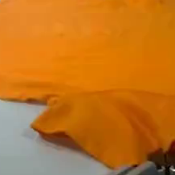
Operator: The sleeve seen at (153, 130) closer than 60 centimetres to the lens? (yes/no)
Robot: yes
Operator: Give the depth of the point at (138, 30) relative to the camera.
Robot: Roughly 46.9 centimetres.
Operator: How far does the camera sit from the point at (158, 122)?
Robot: The camera is 25.3 centimetres from the point at (158, 122).
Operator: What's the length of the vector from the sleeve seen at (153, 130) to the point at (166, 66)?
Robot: It comes to 13.3 centimetres.
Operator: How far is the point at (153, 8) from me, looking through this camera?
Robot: 56.1 centimetres from the camera.
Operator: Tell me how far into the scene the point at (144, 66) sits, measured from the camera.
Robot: It's about 35.7 centimetres away.
